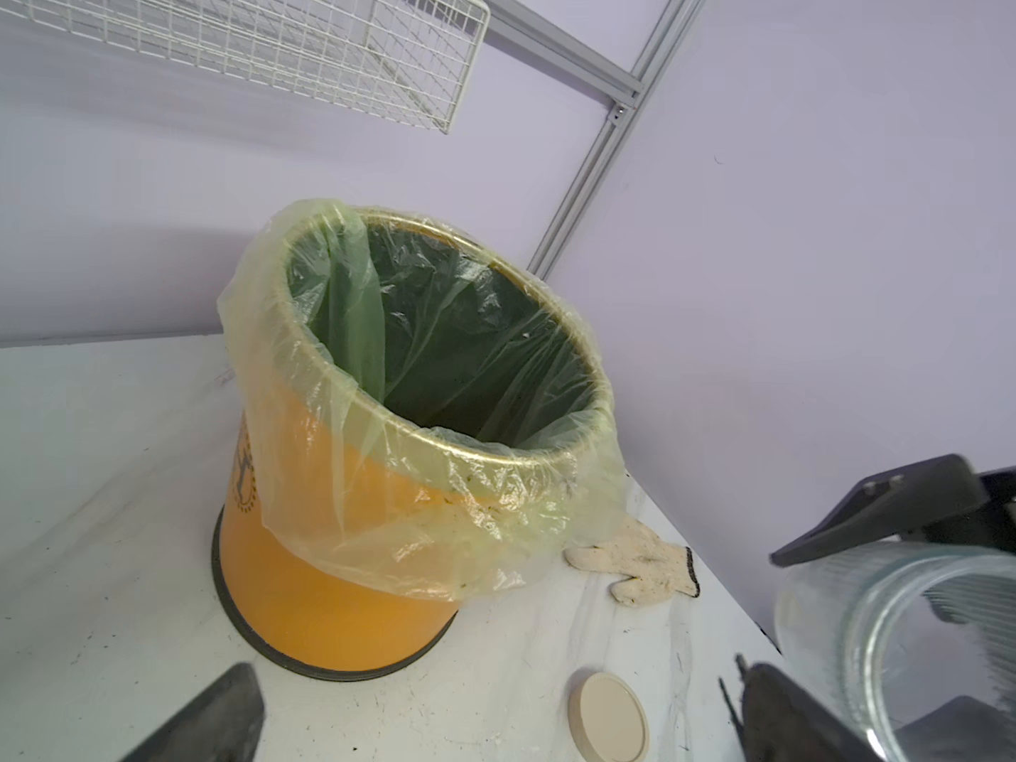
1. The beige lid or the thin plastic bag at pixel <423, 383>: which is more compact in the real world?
The beige lid
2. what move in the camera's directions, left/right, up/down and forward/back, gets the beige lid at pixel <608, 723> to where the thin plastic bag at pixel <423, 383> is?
Left: 17.7 centimeters; up: 30.4 centimeters; forward: 0.3 centimeters
